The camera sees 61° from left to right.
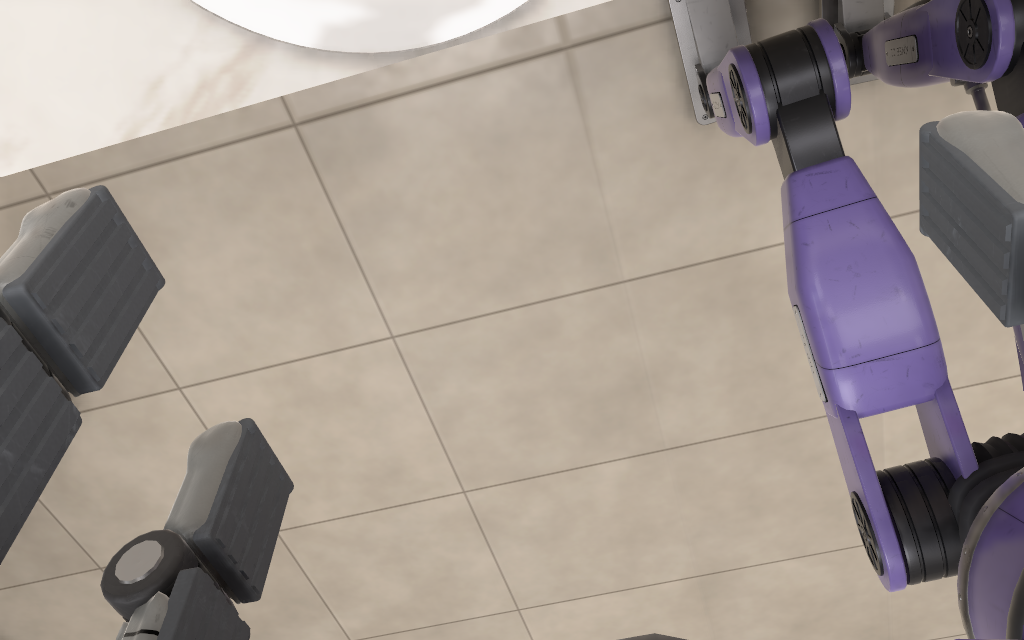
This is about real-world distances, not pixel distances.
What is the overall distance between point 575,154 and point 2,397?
126.9 cm

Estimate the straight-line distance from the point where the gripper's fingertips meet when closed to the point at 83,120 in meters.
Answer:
0.421

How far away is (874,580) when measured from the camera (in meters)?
1.986

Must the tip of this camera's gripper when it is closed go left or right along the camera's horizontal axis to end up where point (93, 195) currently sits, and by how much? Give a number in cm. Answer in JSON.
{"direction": "left", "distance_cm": 7.3}

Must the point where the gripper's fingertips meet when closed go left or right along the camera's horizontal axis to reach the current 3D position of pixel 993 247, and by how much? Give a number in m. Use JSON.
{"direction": "right", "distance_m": 0.062}

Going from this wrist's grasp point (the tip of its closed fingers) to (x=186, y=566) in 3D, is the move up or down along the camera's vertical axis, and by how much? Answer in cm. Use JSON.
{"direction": "down", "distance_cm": 5.1}

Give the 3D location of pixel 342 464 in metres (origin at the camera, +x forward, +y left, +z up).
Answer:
(1.731, 0.339, -0.289)

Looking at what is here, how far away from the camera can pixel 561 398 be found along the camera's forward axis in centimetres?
163.8

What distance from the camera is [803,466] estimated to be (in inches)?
69.27

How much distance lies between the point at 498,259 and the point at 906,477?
819 mm

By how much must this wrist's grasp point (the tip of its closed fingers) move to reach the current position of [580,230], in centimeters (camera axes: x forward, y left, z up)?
(126.6, -10.7, 13.8)

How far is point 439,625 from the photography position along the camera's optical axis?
205.7 centimetres

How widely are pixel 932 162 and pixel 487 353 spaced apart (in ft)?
4.728

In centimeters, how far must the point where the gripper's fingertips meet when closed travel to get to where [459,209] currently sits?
125.4

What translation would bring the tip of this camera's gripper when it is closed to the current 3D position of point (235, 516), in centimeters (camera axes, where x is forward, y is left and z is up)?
(0.3, 5.6, -4.5)

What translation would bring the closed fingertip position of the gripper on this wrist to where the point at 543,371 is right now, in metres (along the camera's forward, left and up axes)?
(1.443, -0.052, -0.104)

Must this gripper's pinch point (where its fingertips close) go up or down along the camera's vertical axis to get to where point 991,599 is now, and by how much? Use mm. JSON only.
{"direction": "down", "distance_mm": 195}

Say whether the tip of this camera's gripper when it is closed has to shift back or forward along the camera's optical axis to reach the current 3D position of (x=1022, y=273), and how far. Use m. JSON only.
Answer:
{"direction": "back", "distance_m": 0.034}

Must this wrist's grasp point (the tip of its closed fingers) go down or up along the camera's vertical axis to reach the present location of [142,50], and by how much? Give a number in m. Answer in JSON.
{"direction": "up", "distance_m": 0.134}

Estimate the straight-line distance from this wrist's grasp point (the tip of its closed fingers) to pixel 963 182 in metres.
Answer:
0.067
